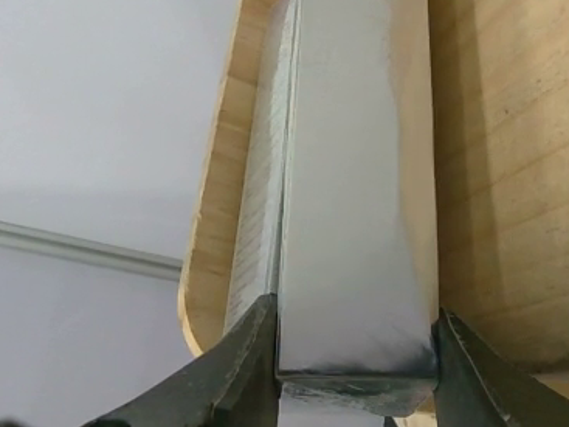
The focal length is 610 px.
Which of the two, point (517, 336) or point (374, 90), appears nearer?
point (517, 336)

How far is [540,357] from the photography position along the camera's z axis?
0.394 feet

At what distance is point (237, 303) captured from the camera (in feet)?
0.706

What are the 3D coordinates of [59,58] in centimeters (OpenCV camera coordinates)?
(-16.8, -11.7, 49.0)

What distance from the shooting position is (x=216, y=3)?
402 mm

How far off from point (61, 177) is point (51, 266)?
0.264m

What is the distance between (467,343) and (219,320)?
0.449ft

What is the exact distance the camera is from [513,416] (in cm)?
7.4

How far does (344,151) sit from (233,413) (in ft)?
0.271

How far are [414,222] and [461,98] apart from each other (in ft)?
0.177

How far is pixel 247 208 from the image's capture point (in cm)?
23.1

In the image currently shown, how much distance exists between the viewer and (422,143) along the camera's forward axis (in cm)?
15.0

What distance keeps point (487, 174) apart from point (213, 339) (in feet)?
0.403

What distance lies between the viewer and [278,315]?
0.132 meters

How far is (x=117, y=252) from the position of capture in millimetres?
973

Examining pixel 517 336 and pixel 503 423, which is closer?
pixel 503 423

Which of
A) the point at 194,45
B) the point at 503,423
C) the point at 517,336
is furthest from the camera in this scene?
the point at 194,45

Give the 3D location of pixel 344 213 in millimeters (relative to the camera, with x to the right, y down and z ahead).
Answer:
(14, 0, 141)

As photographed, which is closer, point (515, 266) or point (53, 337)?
point (515, 266)

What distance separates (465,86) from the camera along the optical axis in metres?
0.173

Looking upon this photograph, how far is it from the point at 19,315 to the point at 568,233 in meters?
0.915

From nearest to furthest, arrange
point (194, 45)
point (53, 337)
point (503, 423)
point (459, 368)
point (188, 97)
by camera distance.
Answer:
point (503, 423), point (459, 368), point (194, 45), point (188, 97), point (53, 337)

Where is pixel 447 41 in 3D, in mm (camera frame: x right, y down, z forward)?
(52, -55, 189)
